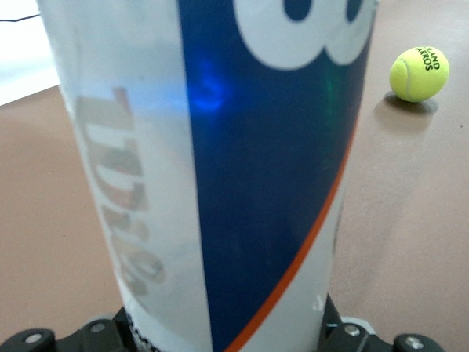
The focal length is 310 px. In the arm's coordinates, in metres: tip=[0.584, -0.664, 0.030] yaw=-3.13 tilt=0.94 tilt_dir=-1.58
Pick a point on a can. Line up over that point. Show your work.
Can: pixel (213, 109)
Where the gripper would land: (236, 332)
Offset right in the picture ≈ 0.002 m
Offset up in the picture ≈ -0.031 m (as if seen from straight overhead; perspective puts the point's pixel above the landing spot)
Picture right, in the arm's axes = (cos(yaw), sin(yaw)) = (cos(-3.13), sin(-3.13)) = (-1.000, -0.012)
Picture up, in the arm's axes = (-sin(yaw), cos(yaw)) = (0.012, -1.000)
Move = offset right × picture right + offset up × picture up = 0.002 × (-1.000, -0.012) + (-0.031) × (0.012, -1.000) = (-0.002, 0.031) m
Goal = tip + move = (0.584, -0.664) + (-0.002, 0.031) = (0.582, -0.633) m
Length of the move = √((-0.002)² + 0.031²) = 0.031 m
Lined up to begin with (within 0.02 m)? 0.031 ≥ 0.02, so no
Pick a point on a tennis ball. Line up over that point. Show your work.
Tennis ball: pixel (420, 70)
Where the gripper would land: (236, 332)
Offset right in the picture ≈ 0.213 m
Offset up in the picture ≈ 0.285 m
Picture right, in the arm's axes = (cos(yaw), sin(yaw)) = (cos(-3.13), sin(-3.13)) = (-1.000, -0.012)
Picture up, in the arm's axes = (-sin(yaw), cos(yaw)) = (0.012, -1.000)
Move = offset right × picture right + offset up × picture up = 0.213 × (-1.000, -0.012) + 0.285 × (0.012, -1.000) = (-0.210, -0.288) m
Goal = tip + move = (0.584, -0.664) + (-0.210, -0.288) = (0.374, -0.952) m
Length of the move = √((-0.210)² + (-0.288)²) = 0.356 m
Lined up to begin with (within 0.02 m)? 0.356 ≥ 0.02, so no
